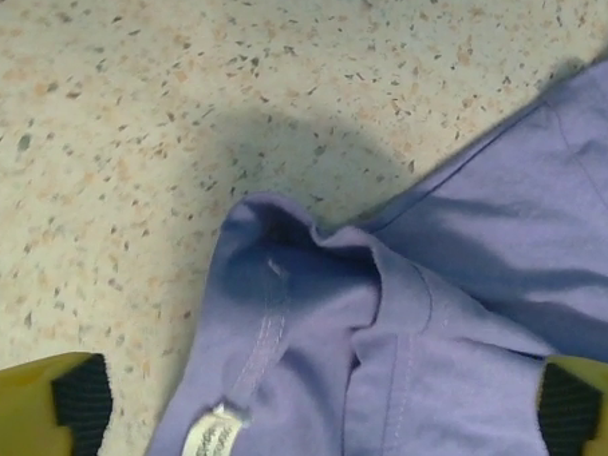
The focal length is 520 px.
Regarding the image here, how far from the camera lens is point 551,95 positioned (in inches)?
7.52

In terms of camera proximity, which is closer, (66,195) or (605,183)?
(66,195)

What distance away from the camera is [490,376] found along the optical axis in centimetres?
19.9

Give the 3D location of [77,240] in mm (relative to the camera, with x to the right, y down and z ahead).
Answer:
(-74, 4, 171)

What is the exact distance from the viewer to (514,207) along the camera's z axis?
194mm

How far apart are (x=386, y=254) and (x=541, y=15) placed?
0.368ft

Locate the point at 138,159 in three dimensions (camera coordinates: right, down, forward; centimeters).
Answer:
(-5.4, -2.3, 17.1)

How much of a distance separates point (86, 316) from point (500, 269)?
0.481 feet

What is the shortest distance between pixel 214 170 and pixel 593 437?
132mm

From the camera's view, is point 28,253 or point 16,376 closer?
point 16,376

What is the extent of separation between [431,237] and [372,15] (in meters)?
0.082

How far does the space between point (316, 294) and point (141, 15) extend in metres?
0.107

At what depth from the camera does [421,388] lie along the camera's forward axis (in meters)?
0.195

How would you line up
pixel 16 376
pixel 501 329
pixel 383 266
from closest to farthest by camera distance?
pixel 16 376
pixel 383 266
pixel 501 329

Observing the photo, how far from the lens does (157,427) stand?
0.595ft

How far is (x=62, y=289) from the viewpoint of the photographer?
0.563ft

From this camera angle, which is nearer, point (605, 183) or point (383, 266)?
point (383, 266)

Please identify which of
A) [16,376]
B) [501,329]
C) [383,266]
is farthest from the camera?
[501,329]

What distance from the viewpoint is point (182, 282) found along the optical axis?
0.178m

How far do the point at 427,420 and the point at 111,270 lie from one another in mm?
125

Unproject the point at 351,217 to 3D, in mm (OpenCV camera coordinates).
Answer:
(17, -4, 184)

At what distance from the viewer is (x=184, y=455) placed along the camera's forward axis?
0.184m

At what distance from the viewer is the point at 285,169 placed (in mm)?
179
